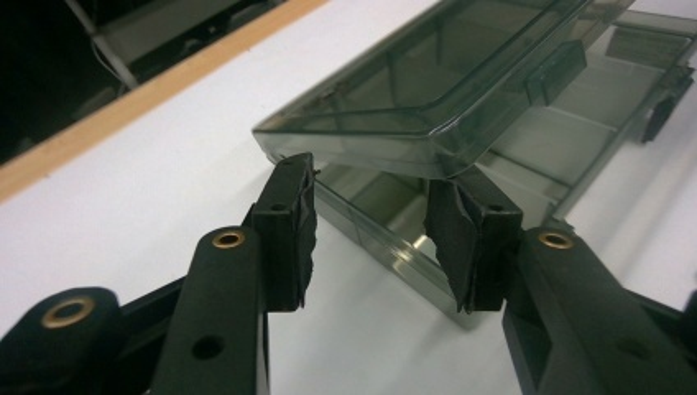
Between the spot at 636,203 and the spot at 78,97, which is further from where the shot was taken?
spot at 78,97

Is the spot at 252,269 at a shallower depth than the spot at 679,117?
yes

How far does the spot at 646,255 lie from the point of view of this shot in cm? Just the number.
15.3

I'm trying to tell which is farther from the camera, the spot at 122,257 or the spot at 587,255.
spot at 122,257

The spot at 78,97 is how far from the spot at 679,117 in cm? Just the number.
213.5

